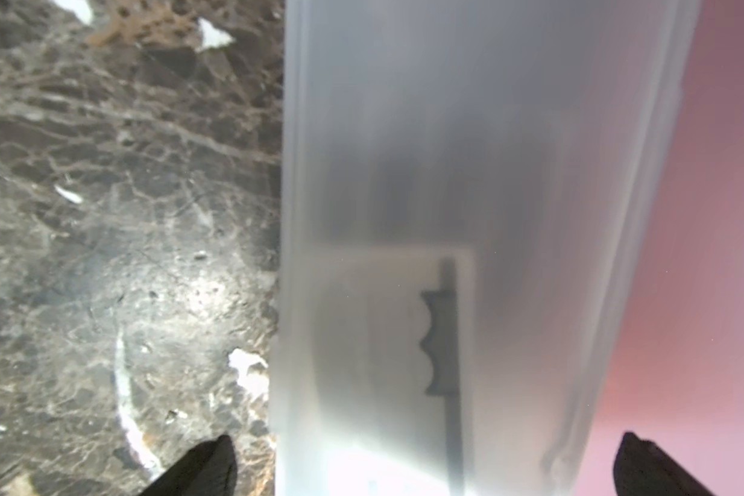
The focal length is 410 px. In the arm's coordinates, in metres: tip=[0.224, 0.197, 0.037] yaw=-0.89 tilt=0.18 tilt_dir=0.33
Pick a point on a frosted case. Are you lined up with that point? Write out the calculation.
Frosted case: at (473, 104)
Going straight down, the gripper lands at: (416, 374)
Gap right in the image ≈ 0.014 m
Gap up in the image ≈ 0.073 m
Image right, in the arm's axes = (cos(yaw), sin(yaw)) = (cos(-0.89), sin(-0.89)) = (0.629, -0.777)
Image up, in the arm's axes = (-sin(yaw), cos(yaw)) = (0.777, 0.629)
Move = gap right × image right + gap up × image up = 0.014 × (0.629, -0.777) + 0.073 × (0.777, 0.629) = (0.066, 0.035) m
New position = tip + move = (0.224, 0.197) + (0.066, 0.035) = (0.290, 0.232) m
Distance to move = √(0.066² + 0.035²) = 0.075 m
Lined up (within 0.02 m)? 0.075 ≥ 0.02, so no
